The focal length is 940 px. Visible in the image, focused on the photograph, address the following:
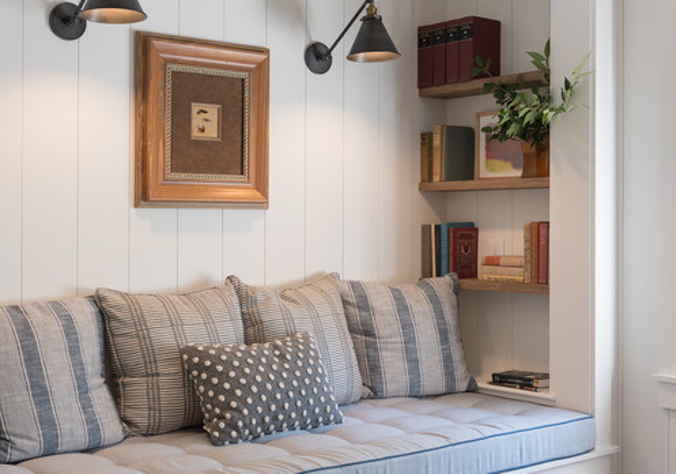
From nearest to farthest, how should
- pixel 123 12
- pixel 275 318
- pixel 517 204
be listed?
pixel 123 12
pixel 275 318
pixel 517 204

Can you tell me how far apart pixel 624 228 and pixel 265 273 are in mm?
1345

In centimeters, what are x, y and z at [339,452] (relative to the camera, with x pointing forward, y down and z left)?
(267, 61, 0)

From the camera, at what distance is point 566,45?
3.49 metres

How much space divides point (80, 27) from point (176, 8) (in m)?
0.38

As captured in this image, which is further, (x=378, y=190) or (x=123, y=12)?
(x=378, y=190)

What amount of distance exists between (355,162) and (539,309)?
95 centimetres

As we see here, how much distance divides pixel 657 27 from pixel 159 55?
1768mm

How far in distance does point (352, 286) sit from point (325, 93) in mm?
774

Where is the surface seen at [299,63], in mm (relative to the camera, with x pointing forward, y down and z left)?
(3652, -673, 148)

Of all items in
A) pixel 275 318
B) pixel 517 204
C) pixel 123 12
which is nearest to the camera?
pixel 123 12

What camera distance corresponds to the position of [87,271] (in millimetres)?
3087

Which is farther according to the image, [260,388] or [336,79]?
[336,79]

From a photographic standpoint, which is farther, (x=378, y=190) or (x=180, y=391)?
(x=378, y=190)

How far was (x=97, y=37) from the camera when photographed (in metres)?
3.10

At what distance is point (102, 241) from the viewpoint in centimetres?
312

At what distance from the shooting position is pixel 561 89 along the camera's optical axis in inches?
138

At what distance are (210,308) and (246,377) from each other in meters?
0.37

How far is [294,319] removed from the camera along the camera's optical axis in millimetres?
3332

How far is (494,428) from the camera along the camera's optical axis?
3056 mm

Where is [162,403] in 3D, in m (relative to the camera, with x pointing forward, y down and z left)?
(2.94, 0.52, 0.55)

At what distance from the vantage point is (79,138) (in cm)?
307

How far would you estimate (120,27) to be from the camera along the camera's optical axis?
316cm
